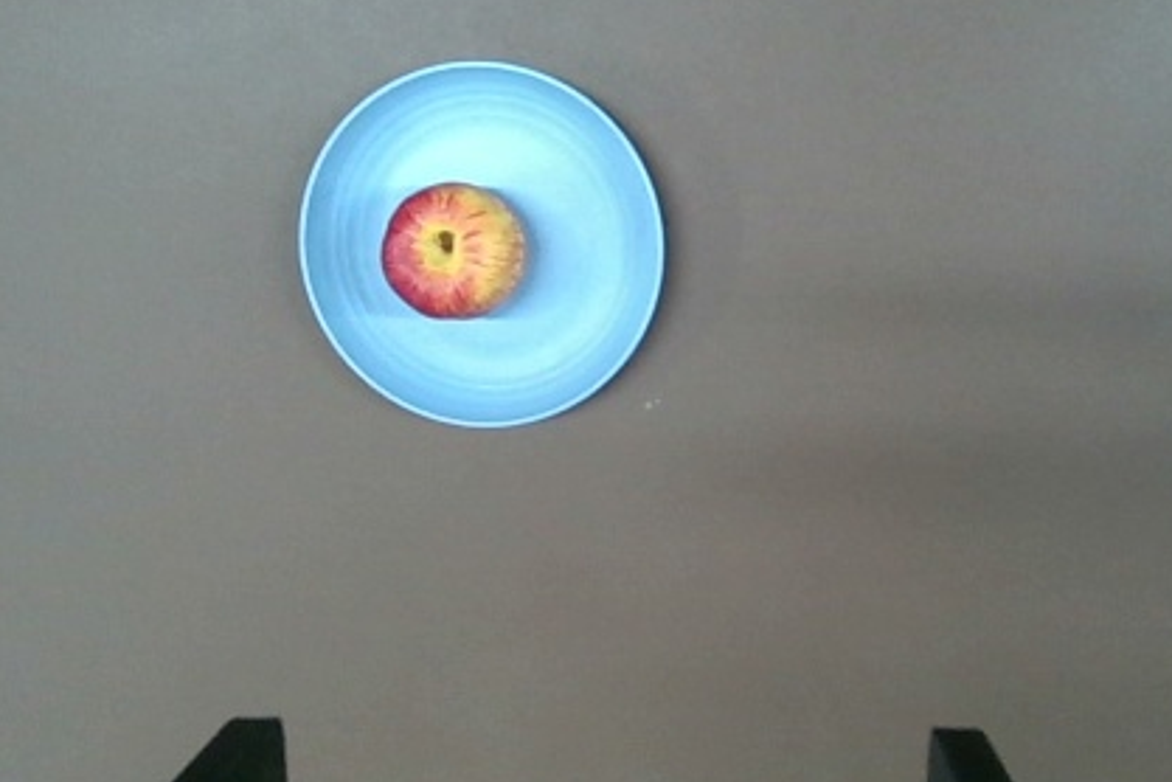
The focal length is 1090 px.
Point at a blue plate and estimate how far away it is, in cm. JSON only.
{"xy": [510, 127], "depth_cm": 59.6}
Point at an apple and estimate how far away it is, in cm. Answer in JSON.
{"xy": [453, 246], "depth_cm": 55.6}
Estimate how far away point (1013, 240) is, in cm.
61.3
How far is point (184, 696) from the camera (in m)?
0.68
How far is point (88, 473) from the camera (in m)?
0.65
